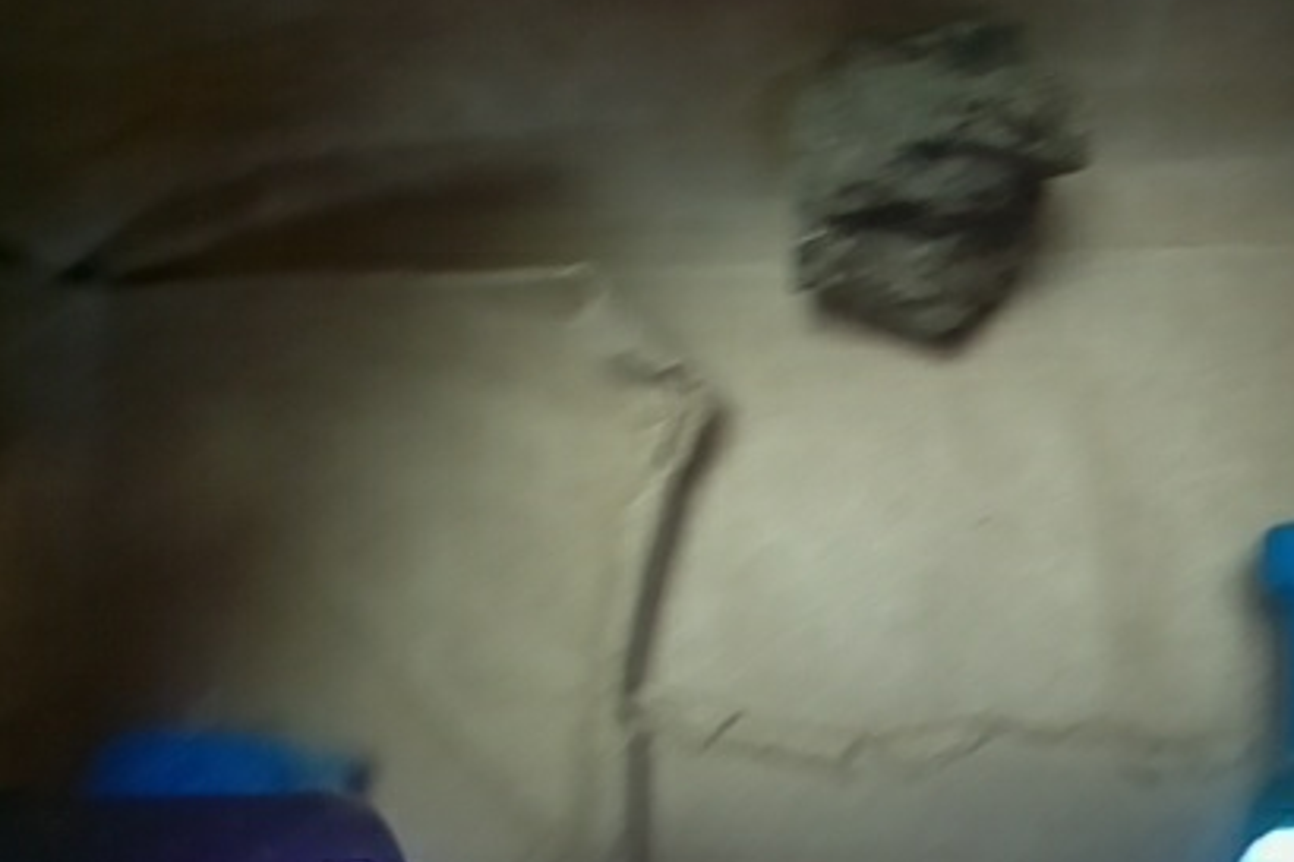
I'm curious how wide the rock is. No need to be exact. Tell me briefly. -> roughly 28 mm
How far back from the lens is the rock? No need to be exact. Tell me briefly. -> Close to 110 mm.
